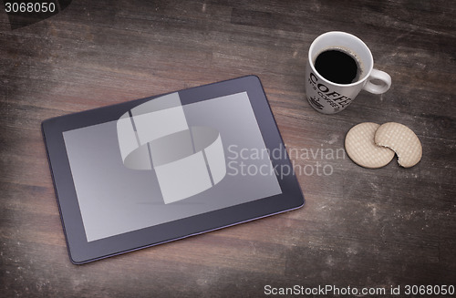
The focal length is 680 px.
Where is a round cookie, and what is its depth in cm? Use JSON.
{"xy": [367, 147], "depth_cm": 79.9}
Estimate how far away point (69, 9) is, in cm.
85.7
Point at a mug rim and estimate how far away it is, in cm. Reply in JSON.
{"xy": [346, 35], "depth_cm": 77.4}
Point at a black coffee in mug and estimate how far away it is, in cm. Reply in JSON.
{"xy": [337, 66], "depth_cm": 77.4}
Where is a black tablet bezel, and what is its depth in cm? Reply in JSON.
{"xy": [179, 225], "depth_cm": 77.0}
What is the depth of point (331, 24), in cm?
85.9
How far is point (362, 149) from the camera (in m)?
0.80
